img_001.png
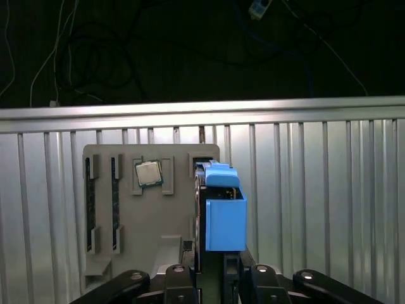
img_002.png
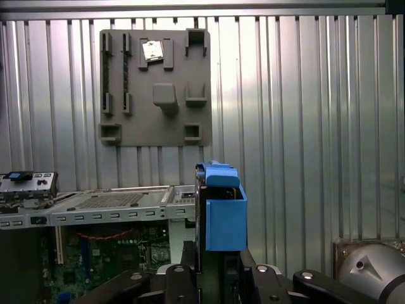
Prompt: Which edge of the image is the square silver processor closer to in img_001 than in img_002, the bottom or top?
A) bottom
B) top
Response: A

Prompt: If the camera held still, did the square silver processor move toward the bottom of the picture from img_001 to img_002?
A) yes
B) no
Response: B

